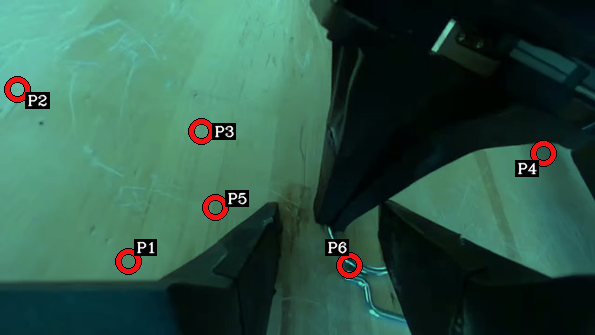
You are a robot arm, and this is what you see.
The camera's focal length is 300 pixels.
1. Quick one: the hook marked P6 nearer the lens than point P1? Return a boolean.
False
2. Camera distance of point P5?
About 9.9 cm
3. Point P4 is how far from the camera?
About 21.7 cm
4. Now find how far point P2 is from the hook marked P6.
About 12.2 cm
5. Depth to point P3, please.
About 11.1 cm
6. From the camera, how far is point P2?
About 9.3 cm
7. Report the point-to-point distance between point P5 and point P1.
About 2.9 cm
